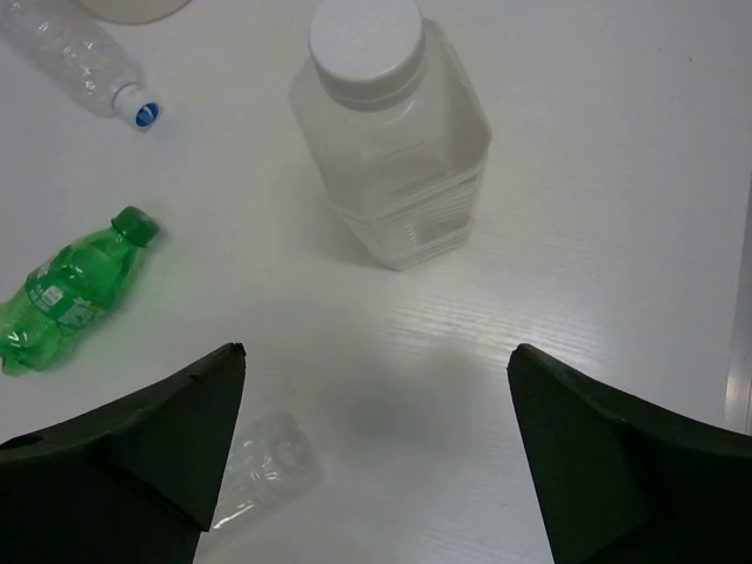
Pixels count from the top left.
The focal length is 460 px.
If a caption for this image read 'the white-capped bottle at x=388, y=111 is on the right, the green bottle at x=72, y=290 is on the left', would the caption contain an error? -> No
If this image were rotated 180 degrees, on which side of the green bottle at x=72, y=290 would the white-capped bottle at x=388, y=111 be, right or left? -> Left
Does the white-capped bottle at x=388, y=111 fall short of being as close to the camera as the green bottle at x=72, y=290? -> No
